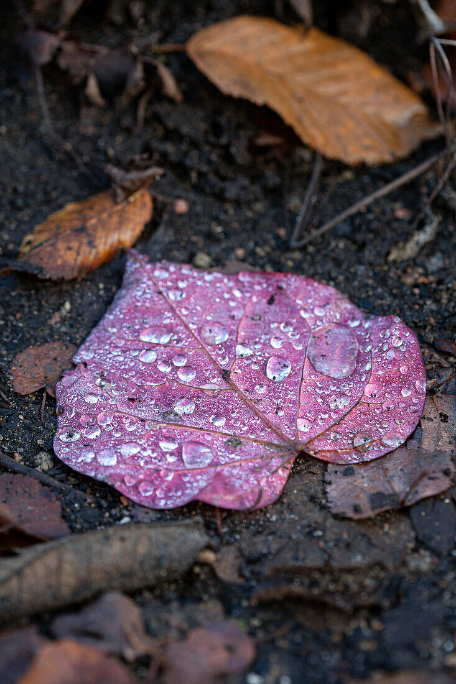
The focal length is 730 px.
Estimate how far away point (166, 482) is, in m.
0.12
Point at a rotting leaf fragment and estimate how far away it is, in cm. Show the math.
Position in the image: (232, 387)
Endpoints: (60, 403), (421, 367)
Size in pixels = sqrt((421 - 60)^2 + (403 - 367)^2) = 363 px
Real size: about 6.7 cm
Distance from the camera = focal length * real size / size in pixels = 730 * 6.7 / 363 = 13.5 cm
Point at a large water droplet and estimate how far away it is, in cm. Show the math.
Position in the image: (333, 351)
Endpoints: (328, 326), (339, 377)
Size in pixels = sqrt((339 - 328)^2 + (377 - 326)^2) = 52 px
Real size: about 1.0 cm
Distance from the camera = focal length * real size / size in pixels = 730 * 1.0 / 52 = 14.0 cm
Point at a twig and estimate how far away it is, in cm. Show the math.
Position in the image: (374, 197)
Endpoints: (295, 246), (451, 148)
Size in pixels = sqrt((451 - 295)^2 + (246 - 148)^2) = 184 px
Real size: about 4.3 cm
Distance from the camera = focal length * real size / size in pixels = 730 * 4.3 / 184 = 17.1 cm
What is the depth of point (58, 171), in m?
0.17
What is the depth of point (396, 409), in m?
0.13
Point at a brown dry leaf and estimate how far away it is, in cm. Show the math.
Position in the image: (314, 88)
Endpoints: (197, 33), (433, 135)
Size in pixels = sqrt((433 - 197)^2 + (135 - 33)^2) = 257 px
Real size: about 6.2 cm
Distance from the camera = focal length * real size / size in pixels = 730 * 6.2 / 257 = 17.6 cm
